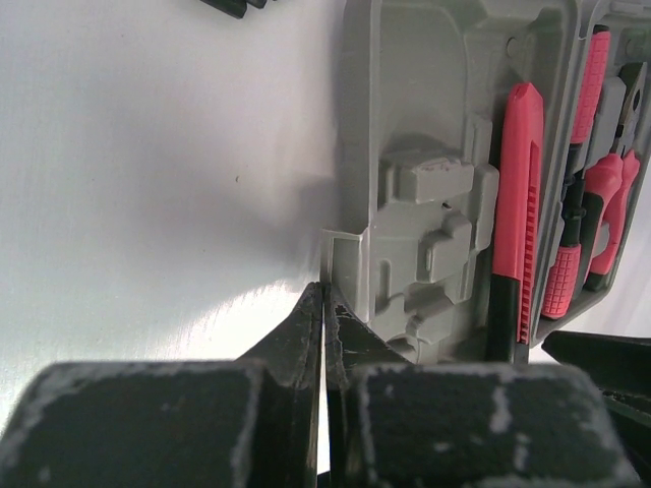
Compare the depth of the red-handled pliers @ [610, 204] and the surface at [84, 238]; which is closer to the camera?
The surface at [84, 238] is in front.
The surface at [623, 143] nearer to the lens than the surface at [213, 34]? Reply YES or NO.
NO.
Find the depth of the surface at [134, 81]. (Unit: meters)
About 0.108 metres from the camera.
Compute the depth of the surface at [455, 180] in camera coordinates. (Unit: meters)
Around 0.168 metres.
What is the distance between the camera and the surface at [261, 345] in meters?
0.090 metres.
